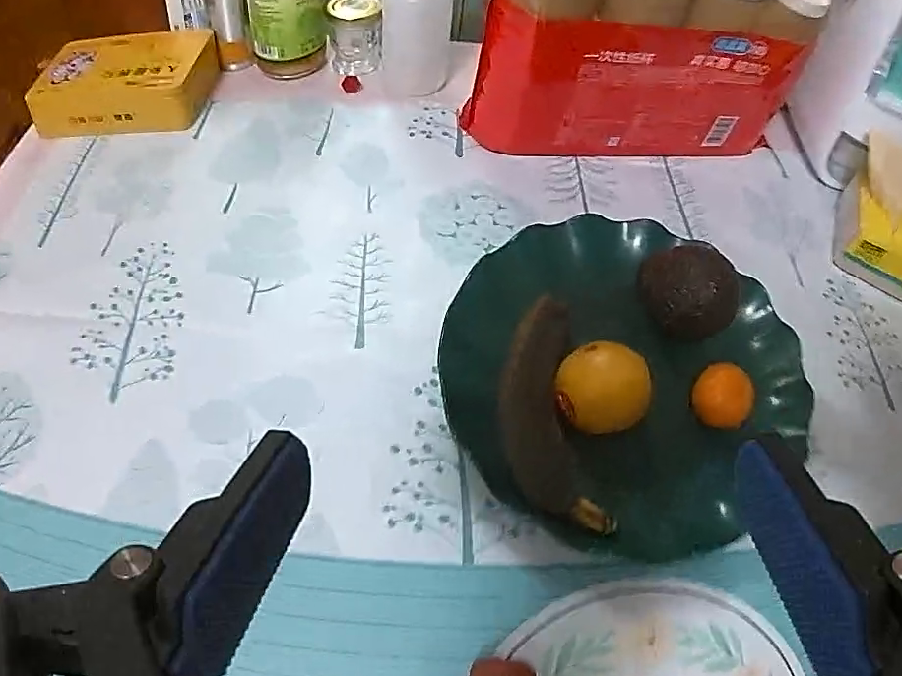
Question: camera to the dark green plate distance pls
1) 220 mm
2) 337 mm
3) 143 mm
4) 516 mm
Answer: 2

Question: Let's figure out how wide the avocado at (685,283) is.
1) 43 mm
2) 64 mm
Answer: 2

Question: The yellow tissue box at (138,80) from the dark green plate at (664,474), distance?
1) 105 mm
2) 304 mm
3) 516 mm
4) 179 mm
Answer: 3

